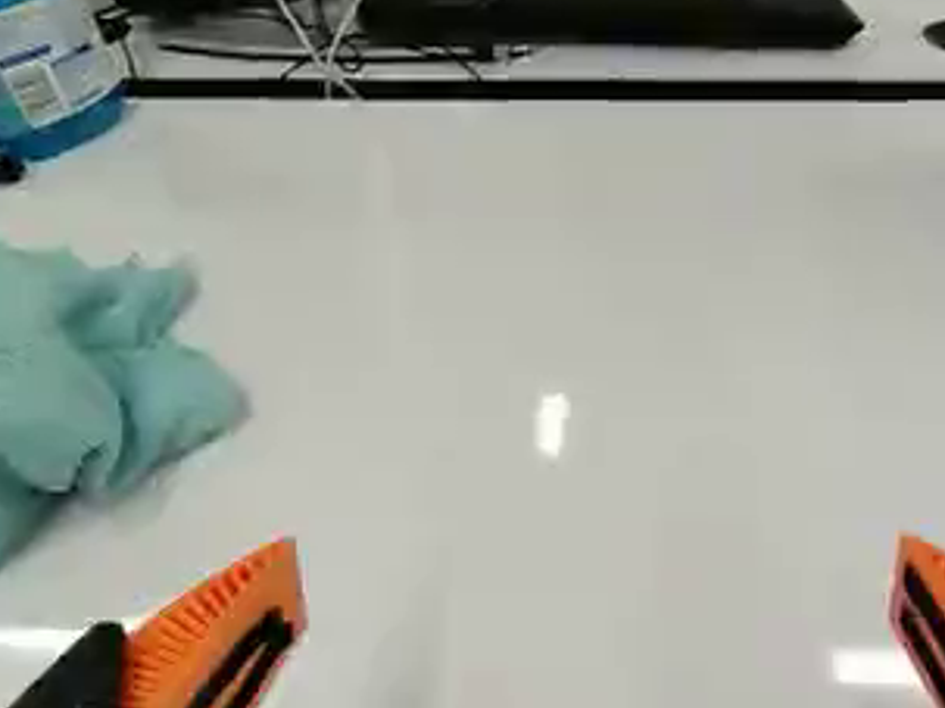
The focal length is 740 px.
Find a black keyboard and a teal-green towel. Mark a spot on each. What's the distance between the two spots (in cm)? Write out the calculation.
Black keyboard: pixel (456, 10), depth ~ 64.1 cm
Teal-green towel: pixel (20, 382), depth ~ 27.1 cm
Offset in the image plane ~ 34.1 cm
Depth offset = 64.1 - 27.1 = 37.0 cm
Straight-line distance = sqrt(offset in the image plane**2 + depth offset**2) = sqrt(34.1**2 + 37.0**2) = 50.3 cm
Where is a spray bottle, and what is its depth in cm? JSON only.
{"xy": [7, 32], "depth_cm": 47.2}
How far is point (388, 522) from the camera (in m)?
0.288
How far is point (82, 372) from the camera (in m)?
0.287
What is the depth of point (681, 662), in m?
0.243
